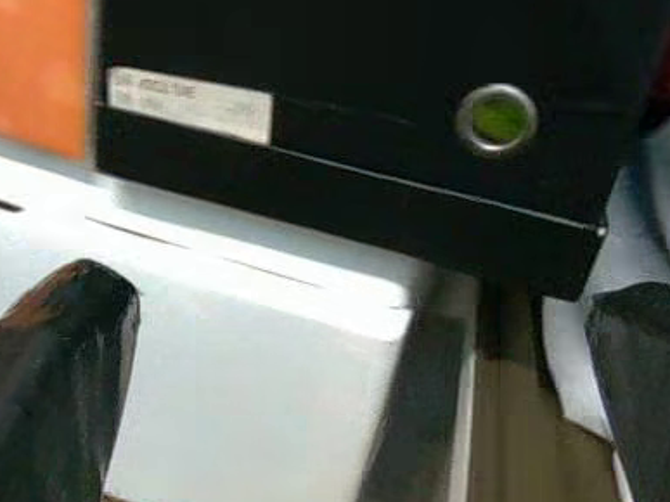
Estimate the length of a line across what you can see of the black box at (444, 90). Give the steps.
Actual size ≈ 18.5 cm
Opposite edges: (101, 29), (637, 125)
Apparent size = sqrt((637 - 101)^2 + (125 - 29)^2) = 545 px
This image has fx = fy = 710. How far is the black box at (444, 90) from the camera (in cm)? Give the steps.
Distance = focal length * actual size / apparent size = 710 * 18.5 / 545 = 24.1 cm
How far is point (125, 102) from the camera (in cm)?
26.7
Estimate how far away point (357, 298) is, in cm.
27.4
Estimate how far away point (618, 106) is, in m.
0.21
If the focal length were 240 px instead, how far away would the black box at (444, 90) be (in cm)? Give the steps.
Distance = focal length * actual size / apparent size = 240 * 18.5 / 545 = 8.1 cm
